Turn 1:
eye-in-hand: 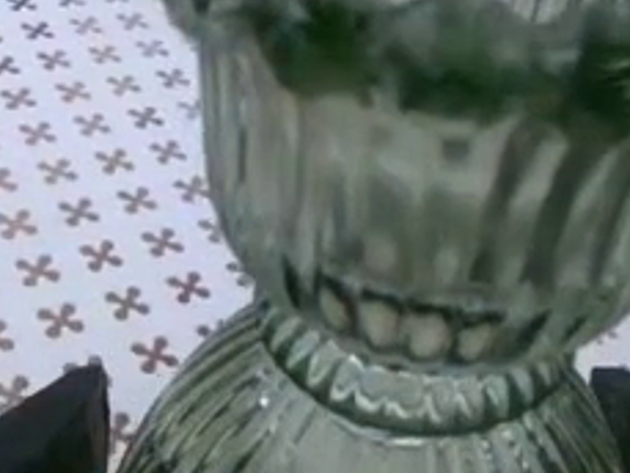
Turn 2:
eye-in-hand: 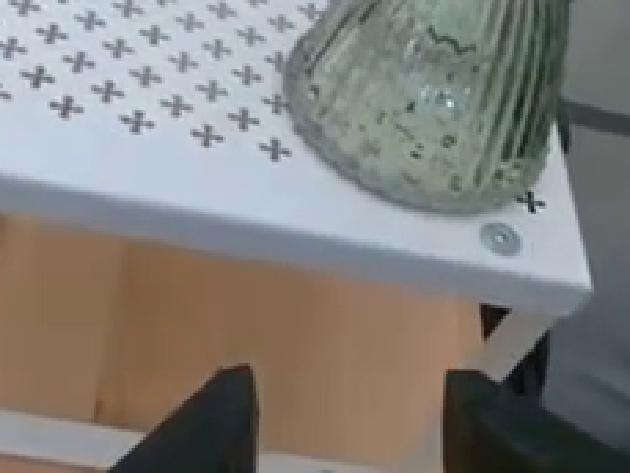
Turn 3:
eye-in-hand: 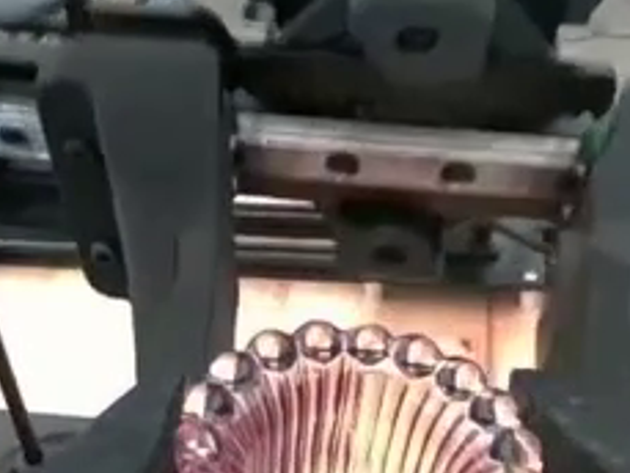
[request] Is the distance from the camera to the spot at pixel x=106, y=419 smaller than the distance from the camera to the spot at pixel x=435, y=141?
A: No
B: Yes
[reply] B: Yes
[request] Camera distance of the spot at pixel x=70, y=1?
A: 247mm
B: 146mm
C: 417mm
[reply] B: 146mm
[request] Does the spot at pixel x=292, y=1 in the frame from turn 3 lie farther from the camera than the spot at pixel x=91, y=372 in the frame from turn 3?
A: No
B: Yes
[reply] A: No
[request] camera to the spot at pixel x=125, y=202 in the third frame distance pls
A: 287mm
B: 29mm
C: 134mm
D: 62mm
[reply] C: 134mm
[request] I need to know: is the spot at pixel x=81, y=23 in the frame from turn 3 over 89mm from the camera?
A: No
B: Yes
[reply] B: Yes
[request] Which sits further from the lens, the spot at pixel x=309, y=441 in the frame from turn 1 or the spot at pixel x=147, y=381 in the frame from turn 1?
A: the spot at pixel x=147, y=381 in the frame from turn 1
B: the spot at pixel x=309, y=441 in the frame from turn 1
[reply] A: the spot at pixel x=147, y=381 in the frame from turn 1
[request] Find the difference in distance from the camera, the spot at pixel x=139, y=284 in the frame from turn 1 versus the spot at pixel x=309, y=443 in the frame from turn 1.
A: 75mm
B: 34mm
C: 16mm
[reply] A: 75mm
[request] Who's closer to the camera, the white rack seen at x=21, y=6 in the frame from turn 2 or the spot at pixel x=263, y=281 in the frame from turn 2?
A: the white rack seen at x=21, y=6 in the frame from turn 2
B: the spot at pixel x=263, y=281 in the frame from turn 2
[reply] A: the white rack seen at x=21, y=6 in the frame from turn 2
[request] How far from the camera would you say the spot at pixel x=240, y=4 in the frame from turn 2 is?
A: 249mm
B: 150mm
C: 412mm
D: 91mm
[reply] A: 249mm
